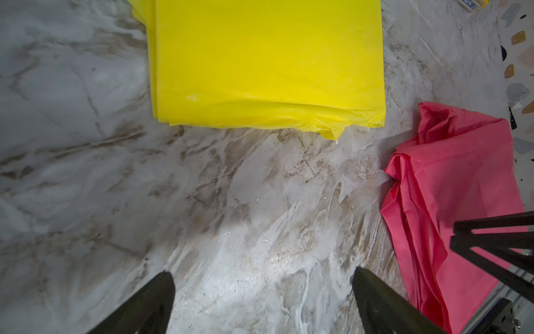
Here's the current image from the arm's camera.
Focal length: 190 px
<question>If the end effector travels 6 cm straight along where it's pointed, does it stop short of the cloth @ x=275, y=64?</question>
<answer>Yes.</answer>
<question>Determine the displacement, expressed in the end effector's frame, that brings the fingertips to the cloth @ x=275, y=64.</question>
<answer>Right by 0.9 cm, up by 9.3 cm, forward by 11.8 cm.</answer>
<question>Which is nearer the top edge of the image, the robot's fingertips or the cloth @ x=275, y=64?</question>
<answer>The cloth @ x=275, y=64.</answer>
